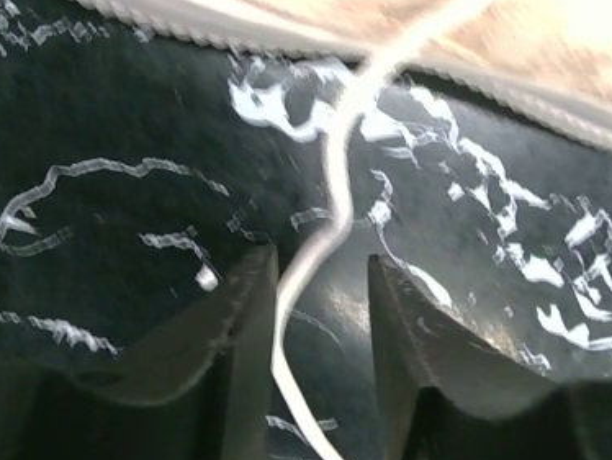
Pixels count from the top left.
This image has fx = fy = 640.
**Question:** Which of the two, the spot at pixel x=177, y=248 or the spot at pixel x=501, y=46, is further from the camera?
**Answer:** the spot at pixel x=177, y=248

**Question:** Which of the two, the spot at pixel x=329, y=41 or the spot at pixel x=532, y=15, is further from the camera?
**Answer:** the spot at pixel x=329, y=41

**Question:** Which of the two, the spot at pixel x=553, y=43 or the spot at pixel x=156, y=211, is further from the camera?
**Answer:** the spot at pixel x=156, y=211

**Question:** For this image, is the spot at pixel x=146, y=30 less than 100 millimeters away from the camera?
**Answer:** no

